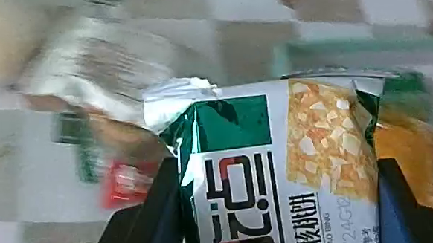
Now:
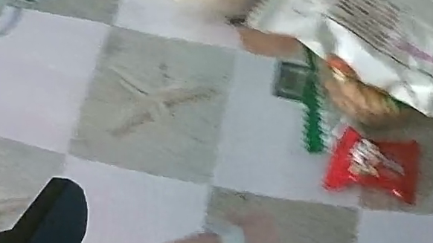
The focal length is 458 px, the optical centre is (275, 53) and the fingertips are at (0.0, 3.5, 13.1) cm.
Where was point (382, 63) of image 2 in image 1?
[122, 103]
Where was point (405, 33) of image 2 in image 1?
[139, 75]
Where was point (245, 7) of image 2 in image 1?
[18, 77]
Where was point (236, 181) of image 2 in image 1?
[38, 215]
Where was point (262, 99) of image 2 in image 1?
[47, 146]
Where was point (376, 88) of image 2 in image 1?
[125, 122]
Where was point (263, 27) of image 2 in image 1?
[33, 91]
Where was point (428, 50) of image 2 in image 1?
[159, 85]
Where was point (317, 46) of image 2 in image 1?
[72, 99]
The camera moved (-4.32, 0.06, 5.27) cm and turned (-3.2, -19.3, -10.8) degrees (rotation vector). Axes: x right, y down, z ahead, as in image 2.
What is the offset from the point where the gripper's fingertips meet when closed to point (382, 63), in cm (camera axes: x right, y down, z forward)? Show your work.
Match in image 1: (122, 103)
Lens distortion: too large to triangulate
Depth by eye ≈ 17.1 cm
Right of the camera = (x - centre x) · depth / focal length = (382 - 275) · 17.1 / 458 = 4.0 cm
Down from the camera = (y - centre y) · depth / focal length = (63 - 53) · 17.1 / 458 = 0.4 cm
From the fingertips = (right, down, depth) - fingertips = (4.0, 0.4, 17.1) - (0.0, 3.5, 13.1) = (4.0, -3.1, 4.0) cm
Would the fingertips close on that exact spot? no
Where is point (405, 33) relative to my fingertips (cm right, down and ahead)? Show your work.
Match in image 1: (139, 75)
Lens distortion: too large to triangulate
Depth by eye ≈ 17.9 cm
Right of the camera = (x - centre x) · depth / focal length = (405 - 275) · 17.9 / 458 = 5.1 cm
Down from the camera = (y - centre y) · depth / focal length = (33 - 53) · 17.9 / 458 = -0.8 cm
From the fingertips = (right, down, depth) - fingertips = (5.1, -0.8, 17.9) - (0.0, 3.5, 13.1) = (5.1, -4.3, 4.8) cm
Would the fingertips close on that exact spot? no
